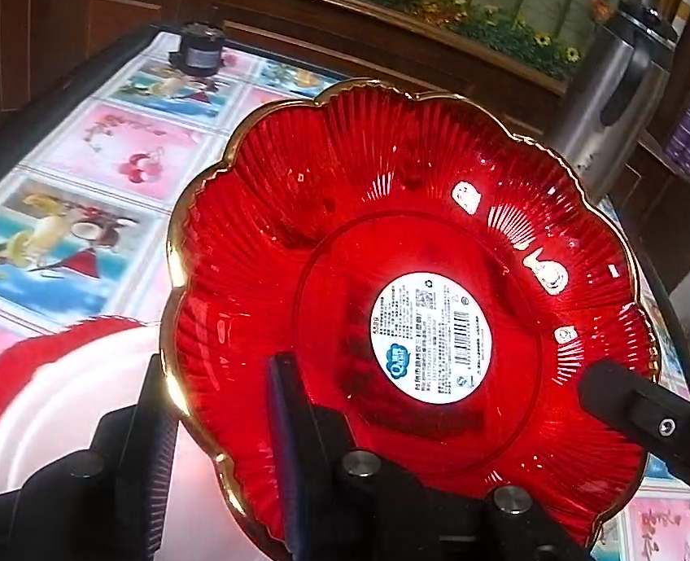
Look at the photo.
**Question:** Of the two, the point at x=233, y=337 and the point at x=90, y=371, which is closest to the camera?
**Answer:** the point at x=233, y=337

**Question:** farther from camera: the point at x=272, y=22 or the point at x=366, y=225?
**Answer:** the point at x=272, y=22

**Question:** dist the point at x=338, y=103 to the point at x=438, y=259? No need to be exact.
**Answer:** 6 cm

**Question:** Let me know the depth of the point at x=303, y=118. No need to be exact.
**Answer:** 15 cm

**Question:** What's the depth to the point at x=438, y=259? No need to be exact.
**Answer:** 17 cm

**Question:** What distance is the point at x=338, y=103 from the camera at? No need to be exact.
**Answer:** 16 cm

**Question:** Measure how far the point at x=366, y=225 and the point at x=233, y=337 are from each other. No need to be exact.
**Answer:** 7 cm

